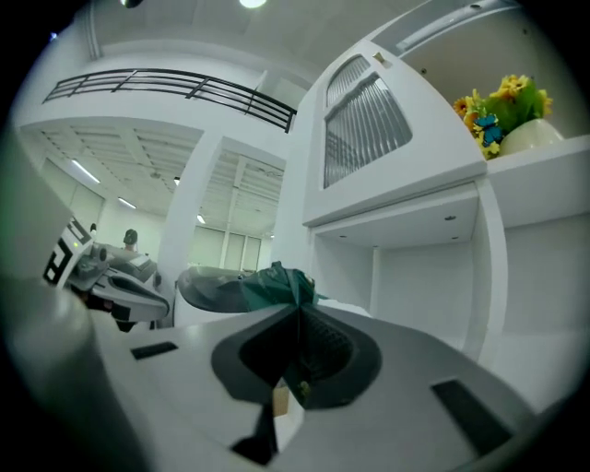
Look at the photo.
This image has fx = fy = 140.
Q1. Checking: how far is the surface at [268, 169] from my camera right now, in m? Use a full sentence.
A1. From where the picture was taken, the surface at [268, 169] is about 2.022 m away.

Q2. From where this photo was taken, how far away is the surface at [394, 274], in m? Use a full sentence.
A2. The camera sees the surface at [394, 274] at a depth of 0.327 m.

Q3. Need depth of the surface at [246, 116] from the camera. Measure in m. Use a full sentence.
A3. In this image, the depth of the surface at [246, 116] is roughly 1.318 m.

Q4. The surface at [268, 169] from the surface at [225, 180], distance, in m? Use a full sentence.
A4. The straight-line distance between the surface at [268, 169] and the surface at [225, 180] is 0.881 m.

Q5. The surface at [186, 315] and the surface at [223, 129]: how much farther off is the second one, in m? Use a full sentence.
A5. Behind the surface at [186, 315], at a greater camera distance, sits the surface at [223, 129], by 0.779 m.

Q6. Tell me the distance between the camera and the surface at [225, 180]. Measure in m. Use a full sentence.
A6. Along the camera's viewing axis, the surface at [225, 180] is 2.243 m out.

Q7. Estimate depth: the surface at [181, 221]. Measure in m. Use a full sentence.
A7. Measured from the camera, the surface at [181, 221] is 0.953 m away.

